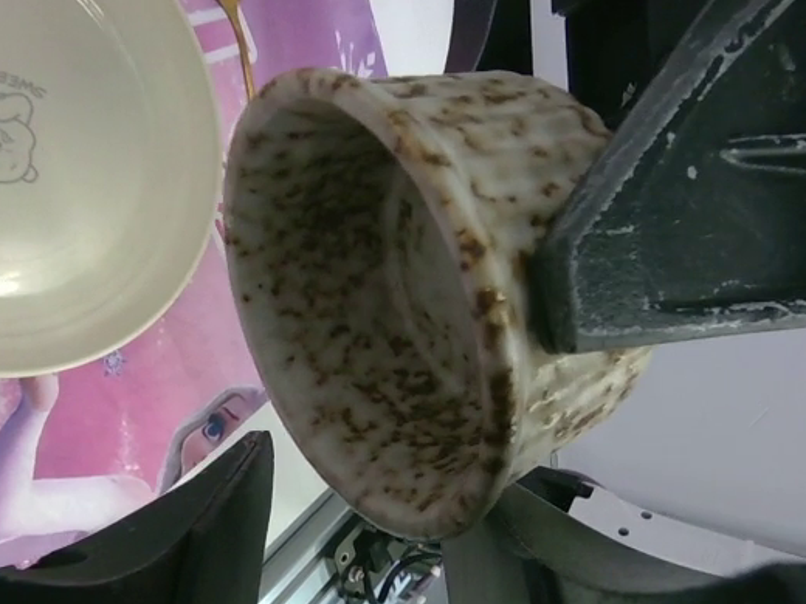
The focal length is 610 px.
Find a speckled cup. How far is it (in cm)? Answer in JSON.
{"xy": [392, 205], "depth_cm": 12.4}
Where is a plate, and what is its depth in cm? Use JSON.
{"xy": [34, 155], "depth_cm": 25.6}
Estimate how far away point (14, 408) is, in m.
0.263
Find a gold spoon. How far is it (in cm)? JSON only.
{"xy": [244, 51], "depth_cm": 33.4}
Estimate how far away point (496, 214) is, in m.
0.066
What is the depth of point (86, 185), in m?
0.274
